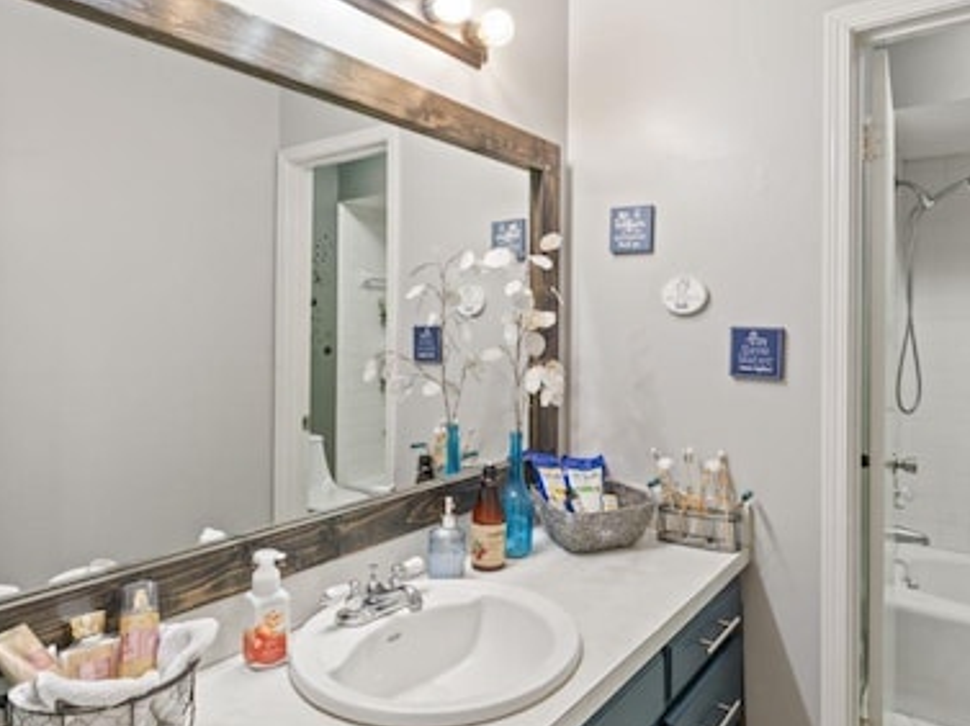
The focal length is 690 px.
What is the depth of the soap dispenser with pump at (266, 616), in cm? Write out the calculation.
Edge pixels: (273, 548), (262, 669)
Real span ≈ 19.5 cm
Span in the image = sqrt((273 - 262)^2 + (669 - 548)^2) = 121 px
Depth = focal length * real span / span in the image = 690 * 19.5 / 121 = 111.2 cm
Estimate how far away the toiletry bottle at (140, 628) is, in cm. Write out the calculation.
Edge pixels: (140, 580), (137, 678)
Real span ≈ 12.9 cm
Span in the image = sqrt((140 - 137)^2 + (678 - 580)^2) = 98 px
Depth = focal length * real span / span in the image = 690 * 12.9 / 98 = 90.8 cm
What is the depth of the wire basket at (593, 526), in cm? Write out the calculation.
Edge pixels: (538, 521), (655, 503)
Real span ≈ 27.6 cm
Span in the image = sqrt((655 - 538)^2 + (521 - 503)^2) = 118 px
Depth = focal length * real span / span in the image = 690 * 27.6 / 118 = 161.4 cm
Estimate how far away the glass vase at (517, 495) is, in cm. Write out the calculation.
Edge pixels: (515, 431), (521, 558)
Real span ≈ 29.6 cm
Span in the image = sqrt((521 - 515)^2 + (558 - 431)^2) = 127 px
Depth = focal length * real span / span in the image = 690 * 29.6 / 127 = 160.8 cm
